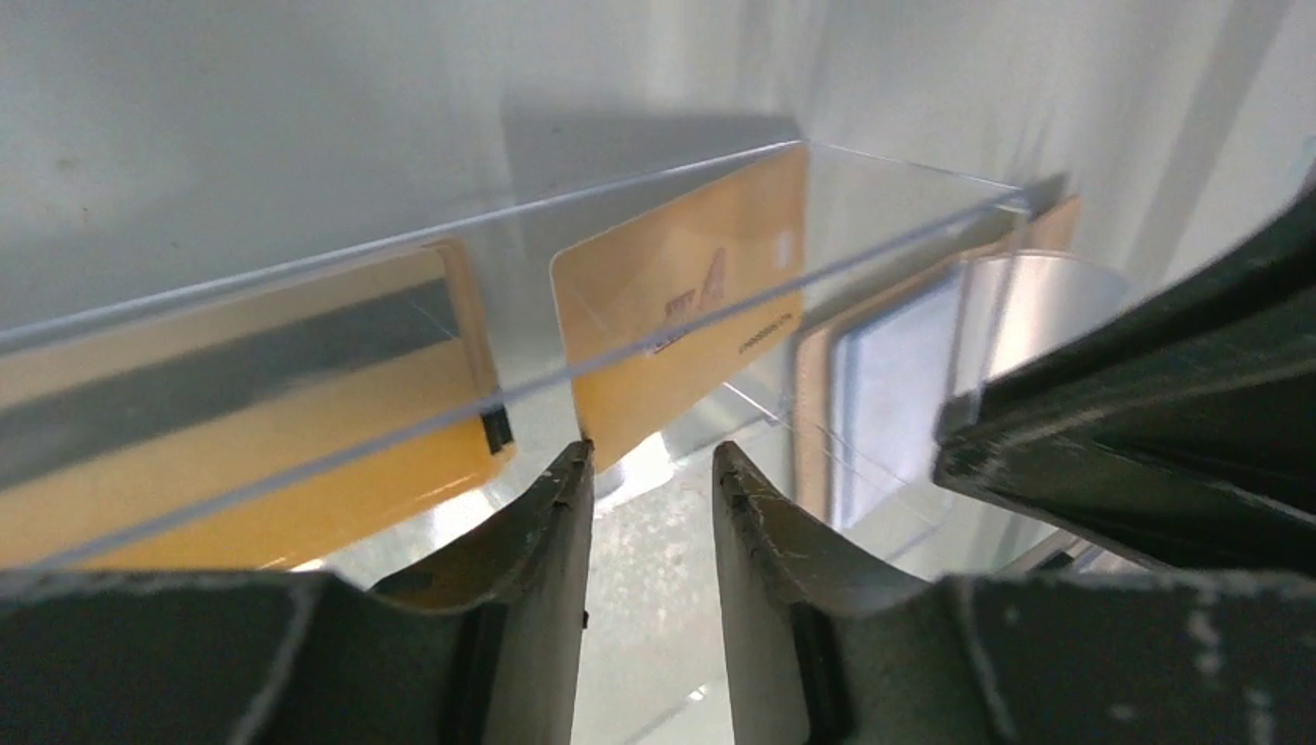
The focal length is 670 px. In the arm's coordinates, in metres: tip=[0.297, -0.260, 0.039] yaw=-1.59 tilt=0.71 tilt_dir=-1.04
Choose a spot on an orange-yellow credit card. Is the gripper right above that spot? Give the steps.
Orange-yellow credit card: pixel (705, 252)
Spot straight below the gripper: (591, 404)
Gap right in the image ≈ 0.035 m
Gap up in the image ≈ 0.033 m
Image right, in the arm's axes = (cos(yaw), sin(yaw)) = (cos(-1.59), sin(-1.59)) = (-0.019, -1.000)
Image up, in the arm's axes = (-sin(yaw), cos(yaw)) = (1.000, -0.019)
Move = gap right * image right + gap up * image up = 0.035 * (-0.019, -1.000) + 0.033 * (1.000, -0.019) = (0.032, -0.036) m
Target = tip + move = (0.297, -0.260) + (0.032, -0.036) = (0.329, -0.296) m
Distance to move = sqrt(0.032^2 + (-0.036)^2) = 0.048 m
Lined up (within 0.02 m)? 0.048 >= 0.02, so no
